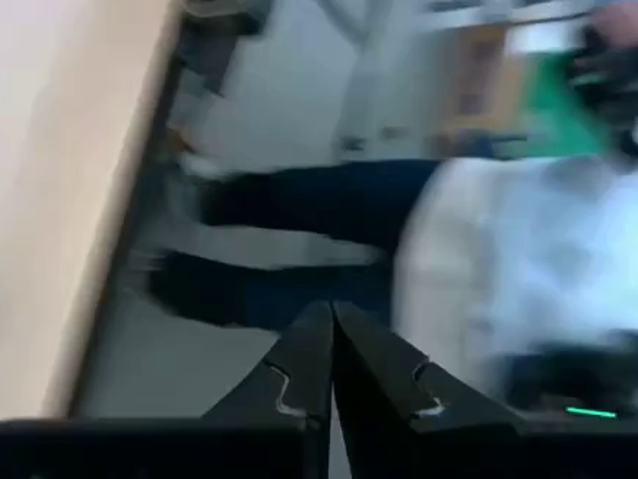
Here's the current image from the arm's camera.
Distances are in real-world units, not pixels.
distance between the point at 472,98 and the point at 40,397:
2.718 meters.
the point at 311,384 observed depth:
0.066 meters.
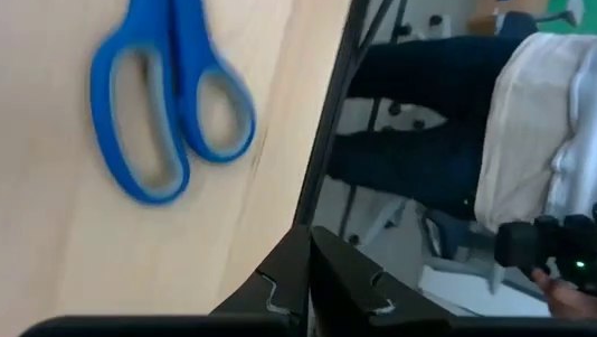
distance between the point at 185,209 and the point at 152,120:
0.048 meters.
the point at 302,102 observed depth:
0.228 meters.
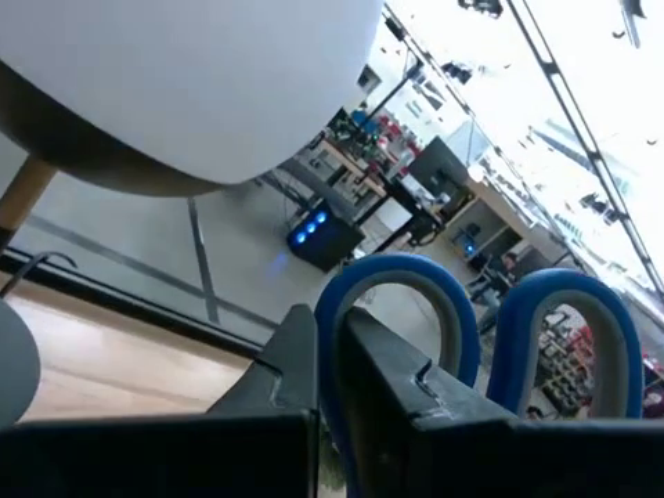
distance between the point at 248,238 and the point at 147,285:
1.320 meters.
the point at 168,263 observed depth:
2.355 meters.
